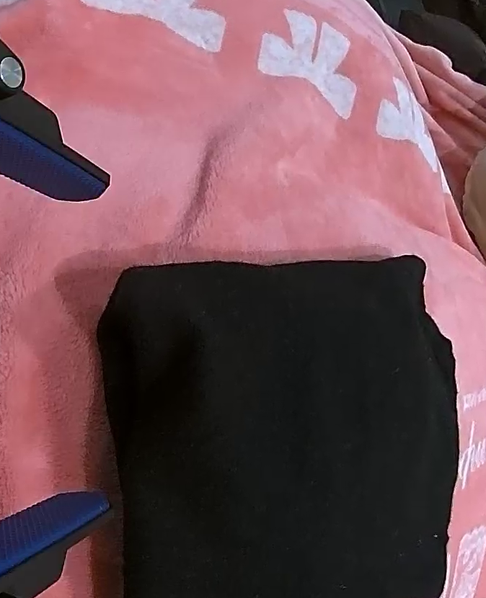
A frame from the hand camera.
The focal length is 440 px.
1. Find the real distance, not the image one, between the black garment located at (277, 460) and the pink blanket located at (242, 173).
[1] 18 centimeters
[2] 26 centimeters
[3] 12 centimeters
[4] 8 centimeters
[1]
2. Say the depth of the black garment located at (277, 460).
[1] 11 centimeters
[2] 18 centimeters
[2]
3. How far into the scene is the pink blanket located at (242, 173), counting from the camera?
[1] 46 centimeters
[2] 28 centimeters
[2]
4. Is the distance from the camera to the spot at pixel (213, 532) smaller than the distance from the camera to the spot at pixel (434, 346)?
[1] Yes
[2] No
[1]
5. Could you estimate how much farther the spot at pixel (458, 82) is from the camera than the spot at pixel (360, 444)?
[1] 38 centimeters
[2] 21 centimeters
[1]
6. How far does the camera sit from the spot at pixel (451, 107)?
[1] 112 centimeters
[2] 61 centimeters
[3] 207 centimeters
[2]
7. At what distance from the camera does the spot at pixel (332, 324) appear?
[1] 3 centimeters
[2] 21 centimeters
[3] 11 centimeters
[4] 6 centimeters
[2]
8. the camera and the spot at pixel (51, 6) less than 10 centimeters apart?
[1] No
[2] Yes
[1]
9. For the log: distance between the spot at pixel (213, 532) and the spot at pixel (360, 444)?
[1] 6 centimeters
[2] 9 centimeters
[2]
